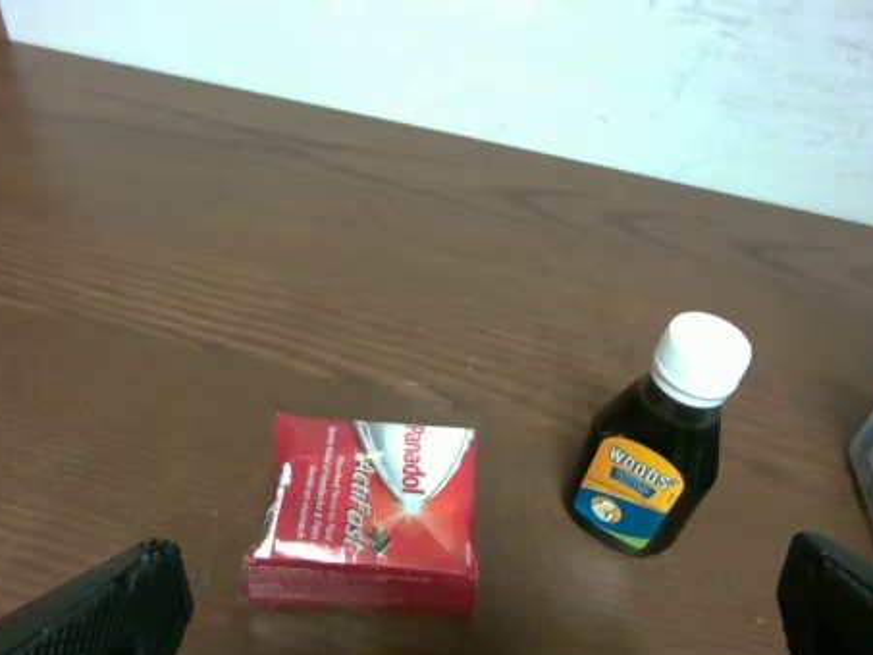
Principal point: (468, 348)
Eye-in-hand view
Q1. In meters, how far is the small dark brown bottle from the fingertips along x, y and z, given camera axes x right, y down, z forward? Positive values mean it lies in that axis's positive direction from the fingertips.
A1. (0.070, 0.016, 0.149)

